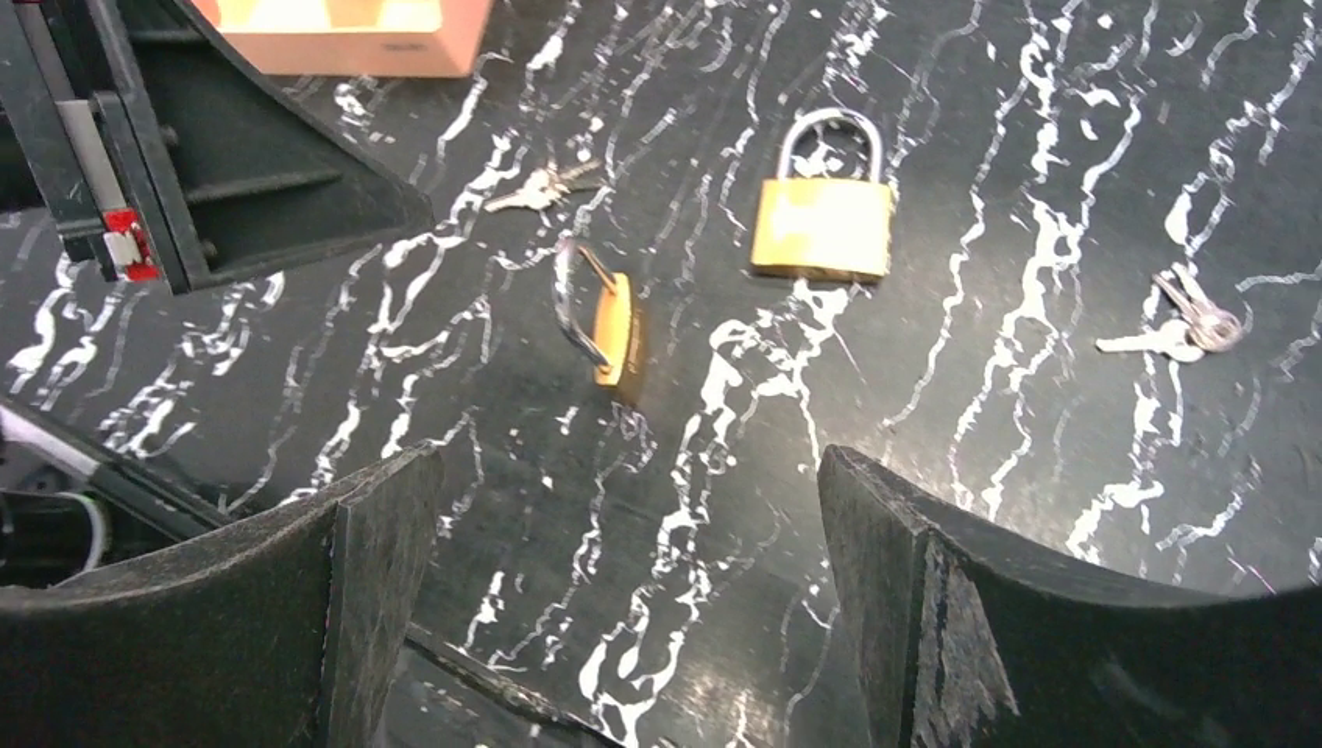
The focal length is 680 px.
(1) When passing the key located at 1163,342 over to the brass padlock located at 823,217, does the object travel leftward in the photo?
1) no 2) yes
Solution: 2)
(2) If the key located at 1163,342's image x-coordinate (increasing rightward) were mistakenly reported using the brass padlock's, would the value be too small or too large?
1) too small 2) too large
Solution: 1)
